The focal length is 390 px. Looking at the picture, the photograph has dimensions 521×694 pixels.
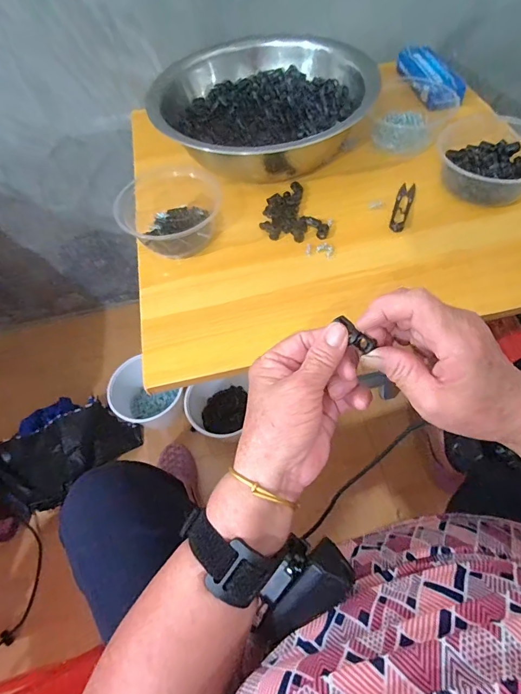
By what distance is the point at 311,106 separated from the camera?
0.633 meters

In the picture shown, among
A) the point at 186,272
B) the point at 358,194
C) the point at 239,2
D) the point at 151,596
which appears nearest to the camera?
the point at 151,596

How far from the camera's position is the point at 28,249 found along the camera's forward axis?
0.960m

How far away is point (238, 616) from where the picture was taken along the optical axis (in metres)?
0.239

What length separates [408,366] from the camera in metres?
0.240

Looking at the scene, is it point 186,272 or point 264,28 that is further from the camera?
point 264,28

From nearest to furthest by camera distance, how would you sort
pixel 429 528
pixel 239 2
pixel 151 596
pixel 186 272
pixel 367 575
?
pixel 151 596 < pixel 367 575 < pixel 429 528 < pixel 186 272 < pixel 239 2

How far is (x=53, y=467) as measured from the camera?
82.0 cm

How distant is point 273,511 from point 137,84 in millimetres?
769

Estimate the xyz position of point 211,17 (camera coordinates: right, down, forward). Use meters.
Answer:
(-0.079, -0.529, 0.626)

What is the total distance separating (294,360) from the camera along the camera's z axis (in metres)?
0.270

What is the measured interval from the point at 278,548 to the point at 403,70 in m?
0.802

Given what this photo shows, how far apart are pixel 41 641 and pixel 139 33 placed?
1118 millimetres

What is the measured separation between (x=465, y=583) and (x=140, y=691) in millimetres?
198

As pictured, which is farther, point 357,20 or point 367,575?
point 357,20

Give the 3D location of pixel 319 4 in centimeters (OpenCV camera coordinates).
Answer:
(9.7, -56.5, 64.3)

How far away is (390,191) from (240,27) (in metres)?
0.387

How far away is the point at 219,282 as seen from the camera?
0.488 meters

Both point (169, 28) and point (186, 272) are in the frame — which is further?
point (169, 28)

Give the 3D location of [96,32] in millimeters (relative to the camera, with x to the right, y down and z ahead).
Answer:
(-265, -508, 629)

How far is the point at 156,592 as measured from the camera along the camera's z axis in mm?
241

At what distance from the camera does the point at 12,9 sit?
57.9cm

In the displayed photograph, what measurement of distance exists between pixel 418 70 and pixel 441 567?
2.500ft
